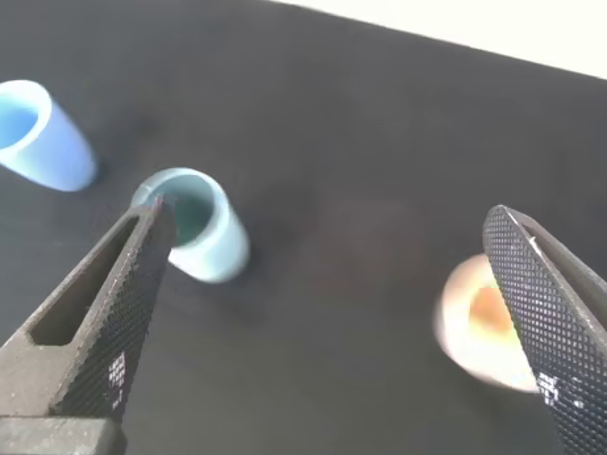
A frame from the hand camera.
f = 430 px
Operator: Give a pixel on a cream-white cup, and its distance along the optical axis in cm.
Robot: (x=479, y=321), 30.1cm
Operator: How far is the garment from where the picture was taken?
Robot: No garment in view, so I can't say.
Operator: What's the distance from my viewpoint to point (x=485, y=170)?
Robot: Roughly 42.4cm
